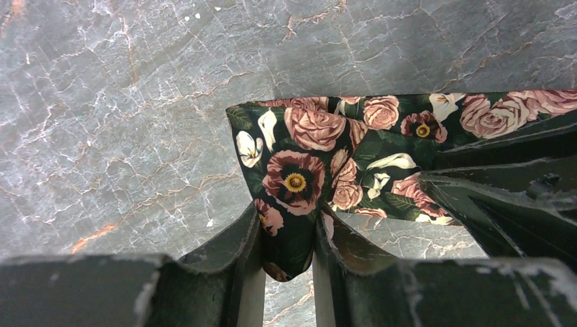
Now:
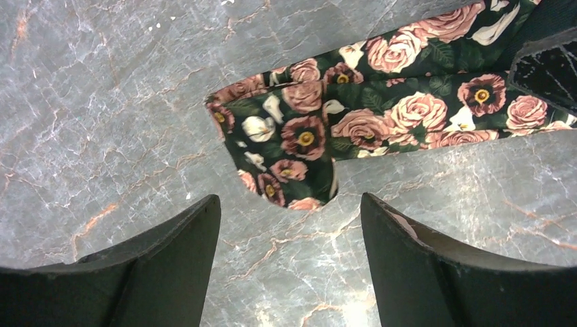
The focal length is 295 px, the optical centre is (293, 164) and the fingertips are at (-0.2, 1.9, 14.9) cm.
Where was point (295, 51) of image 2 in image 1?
[370, 63]
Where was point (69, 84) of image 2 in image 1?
[72, 75]
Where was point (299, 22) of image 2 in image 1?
[379, 29]
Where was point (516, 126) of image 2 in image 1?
out of view
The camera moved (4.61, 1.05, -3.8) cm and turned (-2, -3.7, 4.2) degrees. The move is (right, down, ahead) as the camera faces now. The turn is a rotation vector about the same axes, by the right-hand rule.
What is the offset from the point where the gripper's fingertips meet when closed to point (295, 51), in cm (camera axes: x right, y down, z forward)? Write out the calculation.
In image 1: (370, 63)
Lens distortion: small
Corrected for the turn = (370, 63) rotated by (2, 3.7, -4.2) degrees = (384, 43)
Disparity in x = 384 - 295 = 89 px
Pixels from centre = 384 - 293 = 91 px
Depth = (focal length * move right - pixels from centre * move ahead) / disparity = (295 * 4.61 - 91 * (-3.8)) / 89 = (1359.95 - (-345.8)) / 89 = 1705.75 / 89 = 19.2 cm
Right of the camera = (x - centre x) * depth / focal length = (295 - 293) * 19.2 / 295 = 0.1 cm
Down from the camera = (y - centre y) * depth / focal length = (51 - 164) * 19.2 / 295 = -7.4 cm
Offset = (right, down, depth) - fingertips = (0.1, -7.4, 19.2) - (-0.2, 1.9, 14.9) = (0.3, -9.3, 4.3) cm
If I closed now, would that point be between the fingertips? no
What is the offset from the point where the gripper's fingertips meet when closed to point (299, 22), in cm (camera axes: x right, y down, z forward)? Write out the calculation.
In image 1: (379, 29)
Lens distortion: small
Corrected for the turn = (379, 29) rotated by (2, 3.7, -4.2) degrees = (391, 6)
Disparity in x = 391 - 299 = 92 px
Pixels from centre = 391 - 293 = 98 px
Depth = (focal length * move right - pixels from centre * move ahead) / disparity = (295 * 4.61 - 98 * (-3.8)) / 92 = (1359.95 - (-372.4)) / 92 = 1732.35 / 92 = 18.8 cm
Right of the camera = (x - centre x) * depth / focal length = (299 - 293) * 18.8 / 295 = 0.4 cm
Down from the camera = (y - centre y) * depth / focal length = (22 - 164) * 18.8 / 295 = -9.0 cm
Offset = (right, down, depth) - fingertips = (0.4, -9.0, 18.8) - (-0.2, 1.9, 14.9) = (0.6, -10.9, 3.9) cm
If I closed now, would that point be between the fingertips? no
